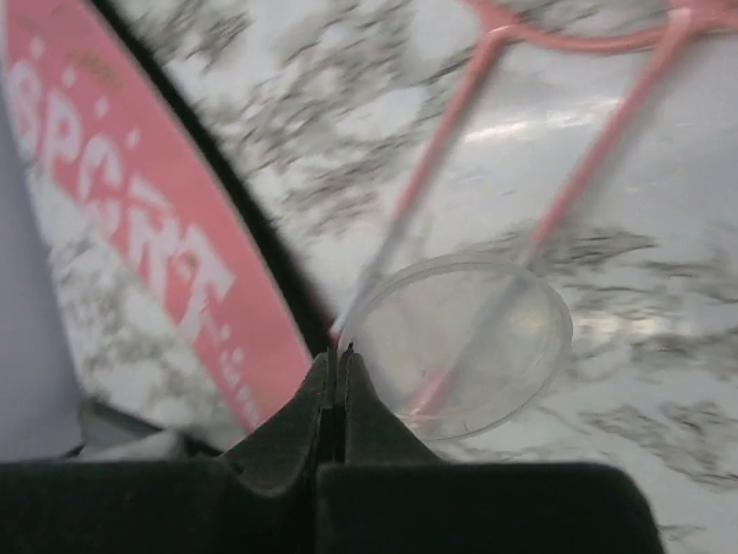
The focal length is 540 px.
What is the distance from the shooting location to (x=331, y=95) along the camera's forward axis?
1.158ft

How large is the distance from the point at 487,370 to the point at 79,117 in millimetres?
506

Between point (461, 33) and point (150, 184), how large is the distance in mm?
335

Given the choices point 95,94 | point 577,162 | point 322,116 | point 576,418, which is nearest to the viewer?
point 577,162

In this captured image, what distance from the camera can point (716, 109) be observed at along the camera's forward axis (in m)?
0.220

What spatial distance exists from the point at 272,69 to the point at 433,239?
17.5cm

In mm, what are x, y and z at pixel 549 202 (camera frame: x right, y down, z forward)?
(91, -37, 274)

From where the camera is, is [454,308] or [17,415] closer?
[454,308]

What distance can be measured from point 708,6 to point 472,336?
0.624 feet

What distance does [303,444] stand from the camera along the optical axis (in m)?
0.082

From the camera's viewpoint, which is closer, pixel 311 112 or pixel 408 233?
pixel 408 233

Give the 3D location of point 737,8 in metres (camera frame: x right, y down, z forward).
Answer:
(0.137, -0.100, 0.202)

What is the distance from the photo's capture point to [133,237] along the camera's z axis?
1.785 ft

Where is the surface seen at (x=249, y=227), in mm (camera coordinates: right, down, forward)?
(-93, -38, 420)

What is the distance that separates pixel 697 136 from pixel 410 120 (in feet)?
0.490

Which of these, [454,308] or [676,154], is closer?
[676,154]

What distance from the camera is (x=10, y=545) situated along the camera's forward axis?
0.030 m

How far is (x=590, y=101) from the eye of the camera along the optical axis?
9.85 inches

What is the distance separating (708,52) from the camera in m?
0.217

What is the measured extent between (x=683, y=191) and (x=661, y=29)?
67mm

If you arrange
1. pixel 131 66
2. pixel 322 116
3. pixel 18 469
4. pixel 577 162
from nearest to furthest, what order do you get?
pixel 18 469 < pixel 577 162 < pixel 322 116 < pixel 131 66

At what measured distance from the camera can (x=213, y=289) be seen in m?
0.459

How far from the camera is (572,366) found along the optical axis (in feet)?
0.935
